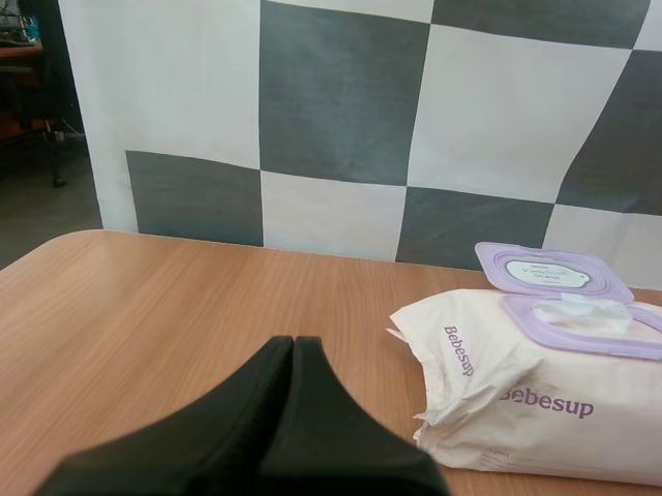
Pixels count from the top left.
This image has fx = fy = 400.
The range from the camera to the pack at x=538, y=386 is 212 millimeters.
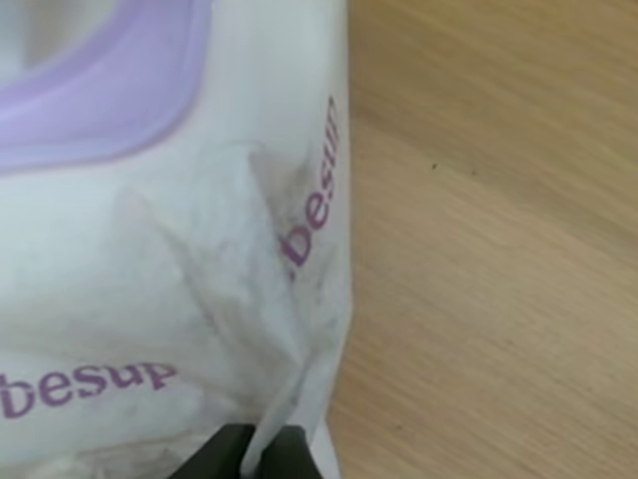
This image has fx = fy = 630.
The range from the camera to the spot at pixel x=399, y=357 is 160 millimeters.
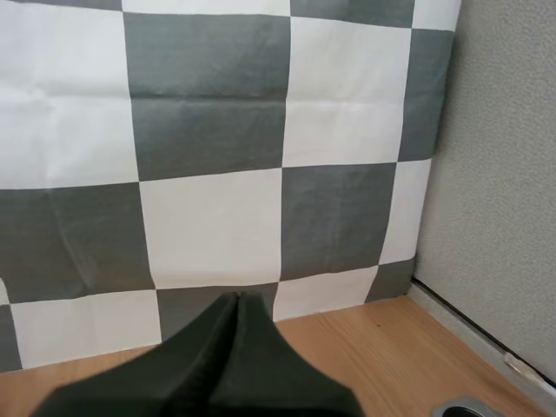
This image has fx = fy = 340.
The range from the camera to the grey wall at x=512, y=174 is 376 millimeters.
